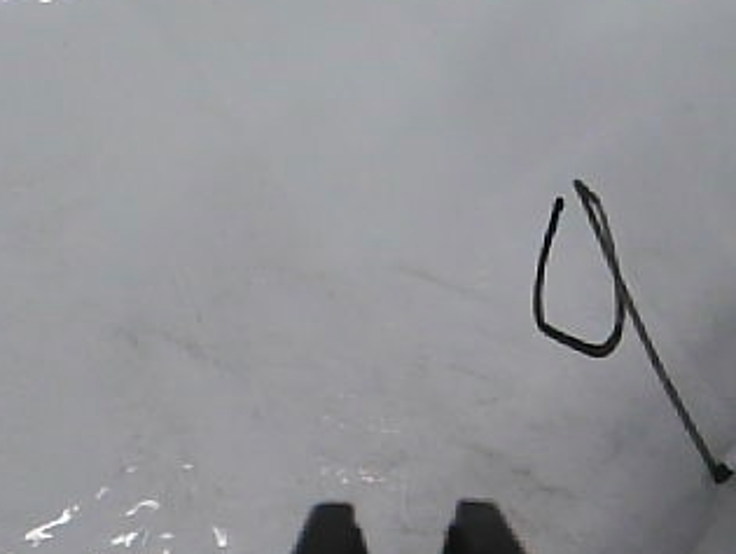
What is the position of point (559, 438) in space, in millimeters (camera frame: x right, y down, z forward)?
(56, 47, 338)

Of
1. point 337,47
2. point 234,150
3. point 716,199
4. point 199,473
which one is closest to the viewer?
point 199,473

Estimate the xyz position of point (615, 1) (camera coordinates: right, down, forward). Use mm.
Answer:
(88, -98, 406)

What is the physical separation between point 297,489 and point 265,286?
0.053m

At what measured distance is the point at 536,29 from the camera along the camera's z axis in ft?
1.250

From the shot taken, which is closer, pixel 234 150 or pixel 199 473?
pixel 199 473

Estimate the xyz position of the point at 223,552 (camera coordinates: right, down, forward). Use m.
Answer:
(-0.034, 0.065, 0.276)

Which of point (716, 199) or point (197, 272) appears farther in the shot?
point (716, 199)

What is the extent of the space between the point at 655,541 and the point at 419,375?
3.63 inches

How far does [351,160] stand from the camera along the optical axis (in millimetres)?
327

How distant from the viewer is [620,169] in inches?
15.10

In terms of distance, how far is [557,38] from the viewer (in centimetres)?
38.5

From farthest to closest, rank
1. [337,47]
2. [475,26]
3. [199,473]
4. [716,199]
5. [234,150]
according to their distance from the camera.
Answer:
[716,199], [475,26], [337,47], [234,150], [199,473]

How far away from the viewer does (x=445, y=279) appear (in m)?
0.332

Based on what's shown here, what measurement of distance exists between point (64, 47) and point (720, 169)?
0.236 meters

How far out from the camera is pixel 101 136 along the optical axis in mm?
290

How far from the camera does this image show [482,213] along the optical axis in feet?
1.137

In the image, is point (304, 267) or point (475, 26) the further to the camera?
point (475, 26)

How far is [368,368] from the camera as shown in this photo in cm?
31.1

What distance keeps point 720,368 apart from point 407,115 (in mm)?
137

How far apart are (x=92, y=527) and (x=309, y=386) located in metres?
0.066

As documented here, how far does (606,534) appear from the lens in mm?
336
